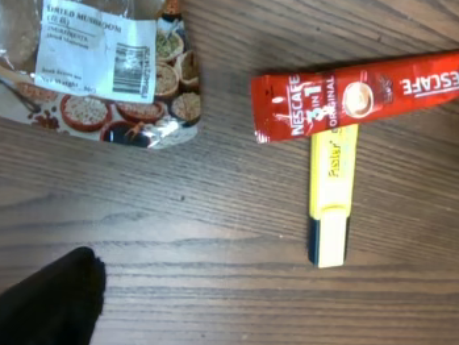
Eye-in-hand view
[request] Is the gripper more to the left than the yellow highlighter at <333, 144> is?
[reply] Yes.
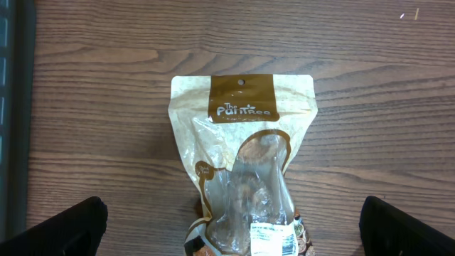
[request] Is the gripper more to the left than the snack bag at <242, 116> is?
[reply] Yes.
